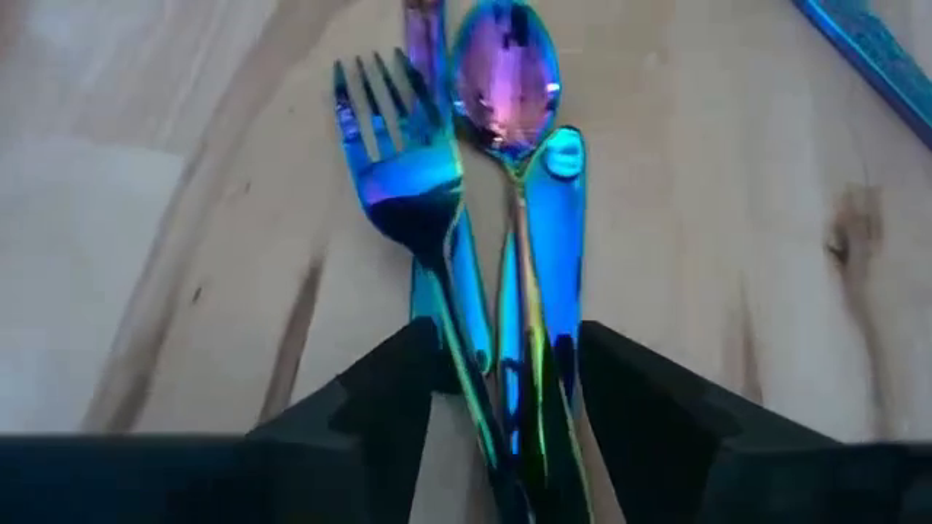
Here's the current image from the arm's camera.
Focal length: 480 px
1. How far is the fingertip position from the spoon seen at x=506, y=72, in m?
Roughly 0.07 metres.
2. How far is the fingertip position from the fork seen at x=409, y=182, in m?
Roughly 0.04 metres.
